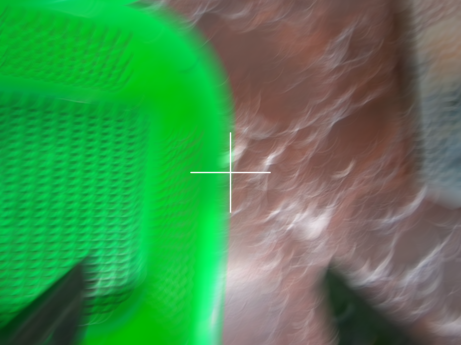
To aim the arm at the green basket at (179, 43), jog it one centimetre left and seven centimetres up.
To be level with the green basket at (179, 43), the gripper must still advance nine centimetres.
